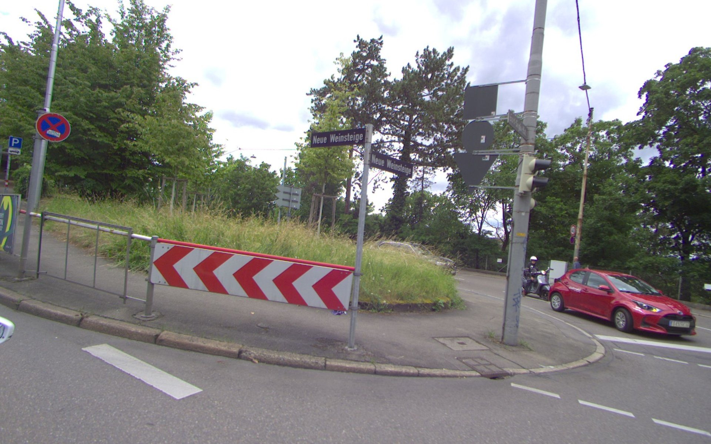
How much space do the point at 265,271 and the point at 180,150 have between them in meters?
10.6

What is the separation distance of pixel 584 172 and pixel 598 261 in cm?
580

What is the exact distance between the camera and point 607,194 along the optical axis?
2411cm

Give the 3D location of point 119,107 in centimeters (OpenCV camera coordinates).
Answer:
(-1224, -617, 1883)

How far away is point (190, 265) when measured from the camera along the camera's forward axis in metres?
4.52

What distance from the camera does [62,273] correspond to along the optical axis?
20.1ft

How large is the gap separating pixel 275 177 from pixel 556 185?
37.7 meters

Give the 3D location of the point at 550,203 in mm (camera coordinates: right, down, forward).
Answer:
(13465, -1890, 25435)

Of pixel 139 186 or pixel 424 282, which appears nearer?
pixel 424 282

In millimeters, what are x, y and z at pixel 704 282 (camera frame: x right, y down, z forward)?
(17612, 2448, 18544)

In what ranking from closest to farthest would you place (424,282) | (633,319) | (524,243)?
(524,243), (424,282), (633,319)

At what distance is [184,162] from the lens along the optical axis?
41.2 feet

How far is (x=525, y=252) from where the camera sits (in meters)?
6.16

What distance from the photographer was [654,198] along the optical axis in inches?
781

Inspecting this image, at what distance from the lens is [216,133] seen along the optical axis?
17.3 meters

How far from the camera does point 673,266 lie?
17.9 meters

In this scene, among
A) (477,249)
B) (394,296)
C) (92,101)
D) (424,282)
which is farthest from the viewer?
(477,249)

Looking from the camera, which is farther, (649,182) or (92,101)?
(649,182)

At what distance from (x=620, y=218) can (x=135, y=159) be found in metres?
29.6

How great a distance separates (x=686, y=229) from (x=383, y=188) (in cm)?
1874

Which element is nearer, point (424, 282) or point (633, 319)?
point (424, 282)

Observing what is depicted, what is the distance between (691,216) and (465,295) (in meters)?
14.0

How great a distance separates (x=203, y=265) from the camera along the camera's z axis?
14.8 feet
